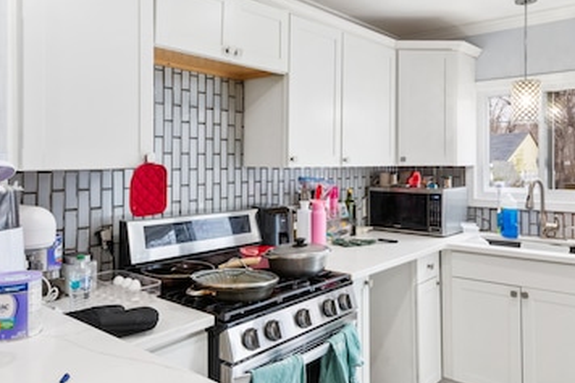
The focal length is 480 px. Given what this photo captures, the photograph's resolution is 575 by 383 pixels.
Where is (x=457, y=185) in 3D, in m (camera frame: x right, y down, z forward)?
(1.26, -0.05, 3.61)

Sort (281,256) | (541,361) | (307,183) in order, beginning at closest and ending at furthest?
(281,256), (541,361), (307,183)

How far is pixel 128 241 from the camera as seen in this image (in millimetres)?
1991

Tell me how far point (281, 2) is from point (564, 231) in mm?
2331

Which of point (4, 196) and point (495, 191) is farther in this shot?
point (495, 191)

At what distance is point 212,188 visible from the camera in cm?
252

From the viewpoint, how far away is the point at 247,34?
88.5 inches

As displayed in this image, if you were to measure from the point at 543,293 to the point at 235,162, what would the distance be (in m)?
1.77

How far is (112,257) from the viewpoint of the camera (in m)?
2.05

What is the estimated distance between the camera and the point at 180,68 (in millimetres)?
2314

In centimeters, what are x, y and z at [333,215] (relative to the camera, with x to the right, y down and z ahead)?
(29, 16, 311)

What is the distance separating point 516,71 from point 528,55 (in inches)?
4.9

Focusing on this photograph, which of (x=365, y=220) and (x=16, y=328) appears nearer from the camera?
(x=16, y=328)

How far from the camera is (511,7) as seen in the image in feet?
10.3

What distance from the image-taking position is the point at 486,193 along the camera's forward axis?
3.54m

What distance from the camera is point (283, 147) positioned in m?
2.51

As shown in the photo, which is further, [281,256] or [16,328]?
[281,256]

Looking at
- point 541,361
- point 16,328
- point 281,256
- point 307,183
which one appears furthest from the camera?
point 307,183

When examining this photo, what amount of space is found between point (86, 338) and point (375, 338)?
6.72 ft

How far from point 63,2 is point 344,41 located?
1.70 m

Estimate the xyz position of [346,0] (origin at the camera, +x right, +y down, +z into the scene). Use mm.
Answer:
(359, -1174, 2995)

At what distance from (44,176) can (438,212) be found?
229 cm

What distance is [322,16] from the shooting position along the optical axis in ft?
8.71
